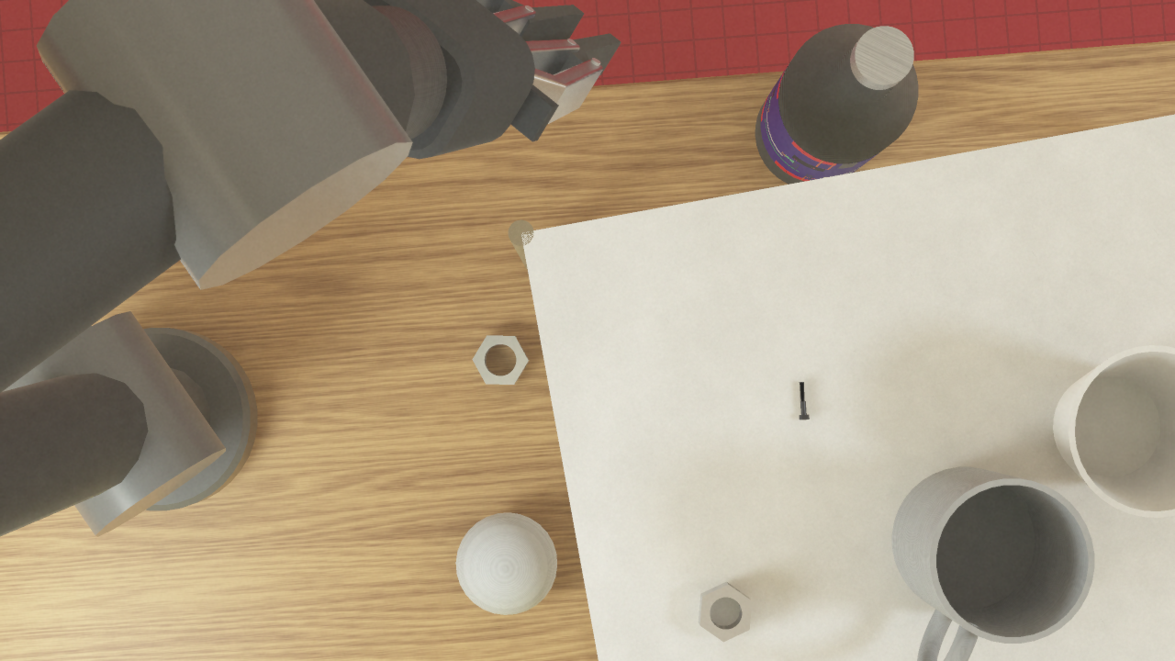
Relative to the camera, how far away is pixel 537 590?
1.178m

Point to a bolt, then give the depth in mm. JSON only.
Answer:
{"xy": [802, 403], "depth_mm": 962}

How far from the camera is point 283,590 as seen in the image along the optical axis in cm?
123.1

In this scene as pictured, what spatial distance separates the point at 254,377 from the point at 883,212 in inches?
18.53

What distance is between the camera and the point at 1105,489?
91.5cm

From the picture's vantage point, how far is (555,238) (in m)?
0.968

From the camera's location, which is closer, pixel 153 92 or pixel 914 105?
pixel 153 92

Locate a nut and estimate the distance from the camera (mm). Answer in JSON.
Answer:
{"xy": [733, 627], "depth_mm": 949}

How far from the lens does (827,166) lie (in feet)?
3.633

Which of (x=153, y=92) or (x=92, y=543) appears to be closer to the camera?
(x=153, y=92)

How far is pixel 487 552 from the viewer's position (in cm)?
117.0

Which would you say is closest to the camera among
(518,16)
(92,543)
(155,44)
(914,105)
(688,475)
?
(155,44)

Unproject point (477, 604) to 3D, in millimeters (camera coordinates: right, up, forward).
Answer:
(-70, -176, 1188)

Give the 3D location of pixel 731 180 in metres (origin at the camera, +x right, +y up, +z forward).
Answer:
(0.096, 0.100, 1.238)

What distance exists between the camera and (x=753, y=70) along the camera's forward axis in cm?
200.9

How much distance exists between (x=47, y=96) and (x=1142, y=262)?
4.516 feet

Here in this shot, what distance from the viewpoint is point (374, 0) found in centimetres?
74.7

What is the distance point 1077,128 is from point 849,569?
424 mm

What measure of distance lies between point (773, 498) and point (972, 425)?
111mm
